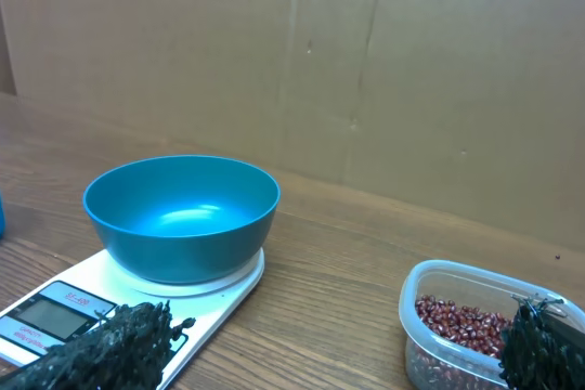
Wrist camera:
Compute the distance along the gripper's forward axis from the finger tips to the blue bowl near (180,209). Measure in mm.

279 millimeters

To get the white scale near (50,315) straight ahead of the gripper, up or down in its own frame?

Down

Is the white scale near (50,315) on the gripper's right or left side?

Left

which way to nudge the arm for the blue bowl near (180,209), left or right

Left

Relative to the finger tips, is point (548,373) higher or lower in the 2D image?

Lower

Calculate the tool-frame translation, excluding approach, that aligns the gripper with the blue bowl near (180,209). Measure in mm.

Left 185 millimeters / down 110 millimeters

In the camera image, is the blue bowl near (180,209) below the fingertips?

No

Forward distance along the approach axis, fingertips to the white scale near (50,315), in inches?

5.4 inches

